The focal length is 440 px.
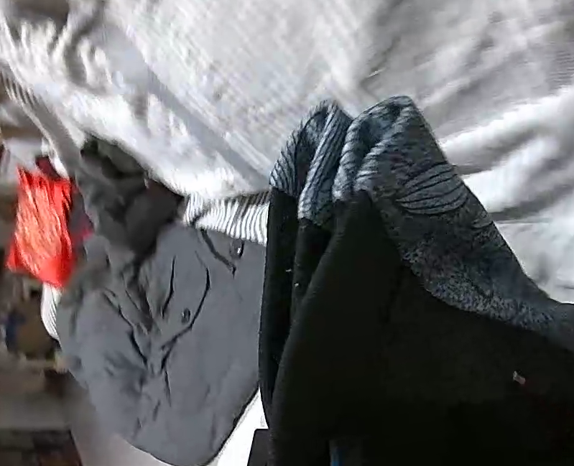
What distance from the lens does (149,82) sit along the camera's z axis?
0.436 meters

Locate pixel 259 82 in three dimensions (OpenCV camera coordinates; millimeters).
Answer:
(-21, -119, 333)

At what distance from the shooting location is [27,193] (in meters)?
1.365

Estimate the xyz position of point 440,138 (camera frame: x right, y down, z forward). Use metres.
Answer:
(0.100, -0.066, 0.278)

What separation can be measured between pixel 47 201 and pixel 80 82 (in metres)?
0.962

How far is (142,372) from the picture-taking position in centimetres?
71.8

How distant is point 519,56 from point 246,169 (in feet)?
1.091

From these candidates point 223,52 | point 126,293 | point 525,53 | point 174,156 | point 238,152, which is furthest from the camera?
point 126,293

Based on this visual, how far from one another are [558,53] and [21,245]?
63.73 inches

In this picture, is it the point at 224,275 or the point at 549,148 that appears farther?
the point at 224,275

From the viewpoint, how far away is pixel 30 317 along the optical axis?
121.75 inches

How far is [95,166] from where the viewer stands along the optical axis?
2.259 feet

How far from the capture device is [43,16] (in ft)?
1.252

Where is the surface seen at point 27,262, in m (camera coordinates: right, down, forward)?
(-0.907, 0.059, 1.362)

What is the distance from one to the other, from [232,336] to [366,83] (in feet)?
1.218

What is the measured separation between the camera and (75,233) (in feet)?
4.110

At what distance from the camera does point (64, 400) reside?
3.618 meters

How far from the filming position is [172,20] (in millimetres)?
331

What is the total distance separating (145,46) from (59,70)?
168 millimetres

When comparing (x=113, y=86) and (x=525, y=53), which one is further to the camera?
(x=113, y=86)

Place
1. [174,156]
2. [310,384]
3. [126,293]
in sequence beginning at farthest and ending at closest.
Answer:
[126,293]
[174,156]
[310,384]

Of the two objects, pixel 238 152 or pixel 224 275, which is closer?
pixel 238 152

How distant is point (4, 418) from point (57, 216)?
3145 mm
